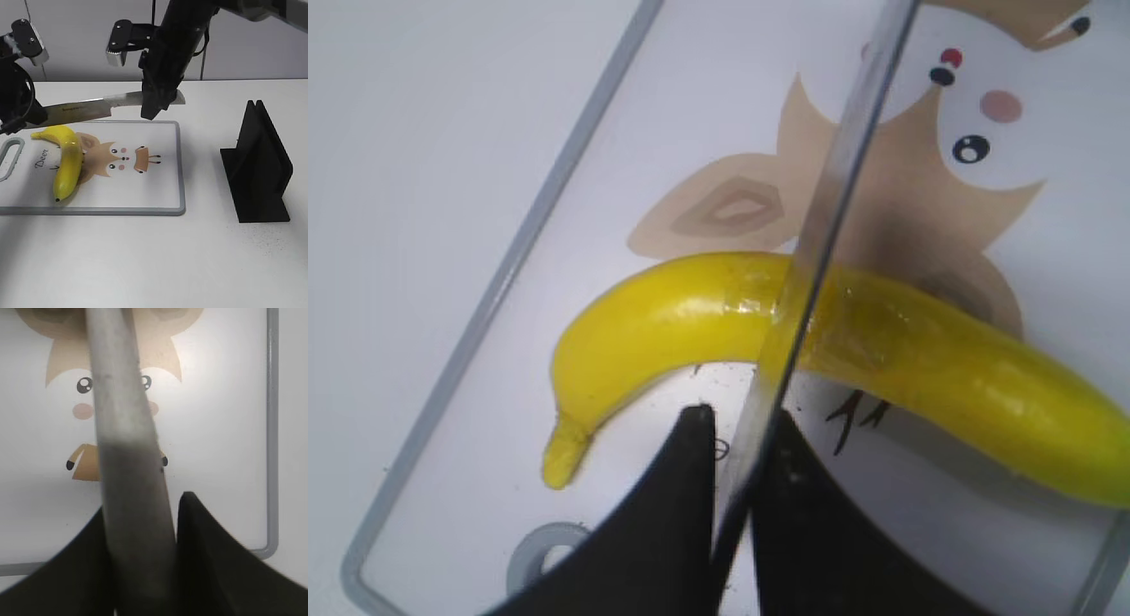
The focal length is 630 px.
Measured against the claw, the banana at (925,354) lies right.
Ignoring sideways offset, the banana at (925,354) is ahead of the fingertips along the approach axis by 5.1 cm.
